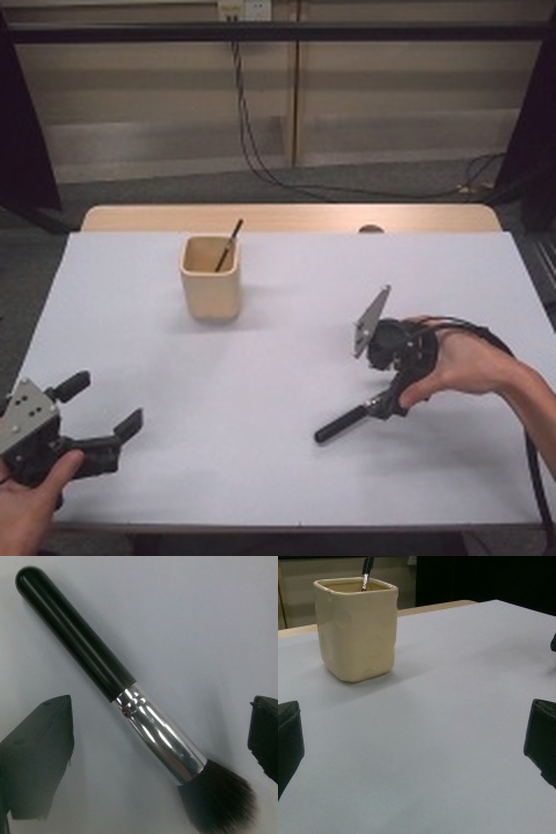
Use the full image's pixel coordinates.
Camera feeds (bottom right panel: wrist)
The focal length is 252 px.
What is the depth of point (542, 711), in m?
0.085
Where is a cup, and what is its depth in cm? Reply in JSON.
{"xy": [357, 628], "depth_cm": 27.2}
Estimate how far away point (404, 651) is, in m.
0.402
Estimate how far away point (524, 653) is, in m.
0.414
